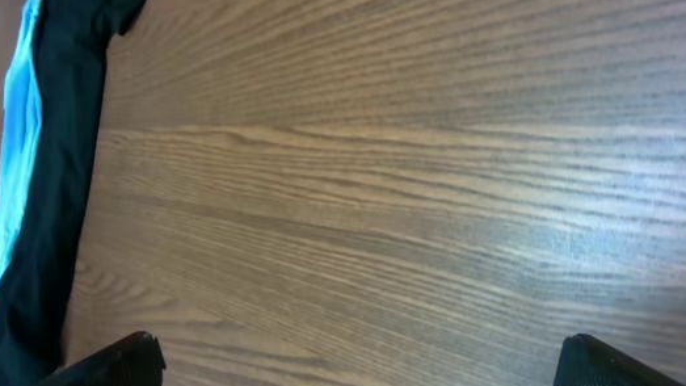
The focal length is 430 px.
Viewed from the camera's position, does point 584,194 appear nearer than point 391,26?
Yes

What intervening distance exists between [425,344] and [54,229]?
474 mm

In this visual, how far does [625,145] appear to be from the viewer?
0.203 meters

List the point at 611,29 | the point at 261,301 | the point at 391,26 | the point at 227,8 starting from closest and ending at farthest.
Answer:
the point at 611,29 < the point at 391,26 < the point at 261,301 < the point at 227,8

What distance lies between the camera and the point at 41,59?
568 mm

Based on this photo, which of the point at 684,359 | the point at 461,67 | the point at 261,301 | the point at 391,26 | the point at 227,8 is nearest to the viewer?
the point at 684,359

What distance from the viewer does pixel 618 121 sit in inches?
8.09

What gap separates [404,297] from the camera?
0.863 ft

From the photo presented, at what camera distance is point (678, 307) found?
182 mm

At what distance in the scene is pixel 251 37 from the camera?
0.381 metres

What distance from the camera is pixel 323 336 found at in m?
0.295

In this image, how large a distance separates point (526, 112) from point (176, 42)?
0.371m

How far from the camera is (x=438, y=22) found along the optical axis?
272 mm

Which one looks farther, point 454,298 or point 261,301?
point 261,301

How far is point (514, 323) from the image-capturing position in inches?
8.76

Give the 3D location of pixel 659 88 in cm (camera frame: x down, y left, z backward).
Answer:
(-5.0, -15.2, -19.7)

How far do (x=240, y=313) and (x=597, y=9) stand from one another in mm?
318

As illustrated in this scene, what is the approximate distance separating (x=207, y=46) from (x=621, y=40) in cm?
34.9

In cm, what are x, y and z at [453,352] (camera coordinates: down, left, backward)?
(9.2, -6.4, -24.0)

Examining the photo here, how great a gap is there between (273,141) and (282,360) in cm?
17.0

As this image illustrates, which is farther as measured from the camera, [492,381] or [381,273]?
[381,273]

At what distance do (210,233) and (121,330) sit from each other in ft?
0.559

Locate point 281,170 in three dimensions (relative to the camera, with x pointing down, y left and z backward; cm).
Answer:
(-1.8, 4.8, -34.0)
